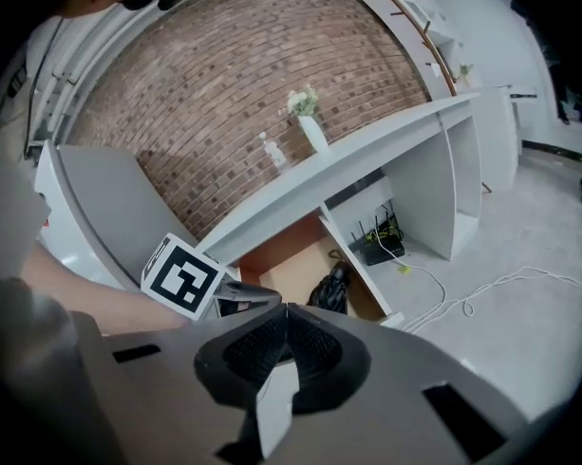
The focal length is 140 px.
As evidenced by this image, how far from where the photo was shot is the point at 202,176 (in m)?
0.720

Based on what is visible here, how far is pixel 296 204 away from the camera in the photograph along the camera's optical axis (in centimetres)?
32.0

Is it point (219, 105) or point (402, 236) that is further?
point (402, 236)

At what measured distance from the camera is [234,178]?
756mm

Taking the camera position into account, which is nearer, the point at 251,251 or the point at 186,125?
the point at 251,251

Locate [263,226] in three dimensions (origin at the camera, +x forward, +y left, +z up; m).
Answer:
(0.328, 0.064, 0.014)

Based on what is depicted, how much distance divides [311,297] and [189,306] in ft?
0.877

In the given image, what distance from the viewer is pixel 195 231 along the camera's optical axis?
0.833m

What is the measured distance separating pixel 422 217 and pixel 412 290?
15.00 inches

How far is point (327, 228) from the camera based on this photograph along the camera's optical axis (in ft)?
1.143

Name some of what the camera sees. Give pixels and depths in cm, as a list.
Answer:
- umbrella (329, 289): 29.9 cm

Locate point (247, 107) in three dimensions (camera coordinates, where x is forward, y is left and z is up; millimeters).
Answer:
(613, 234, 678)

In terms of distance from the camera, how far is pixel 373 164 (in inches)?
12.28

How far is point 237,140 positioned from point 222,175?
209mm

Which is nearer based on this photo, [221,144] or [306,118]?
[306,118]

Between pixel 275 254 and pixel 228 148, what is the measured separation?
0.661m

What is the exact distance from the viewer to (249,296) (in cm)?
16.6

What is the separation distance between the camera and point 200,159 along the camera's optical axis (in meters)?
0.681
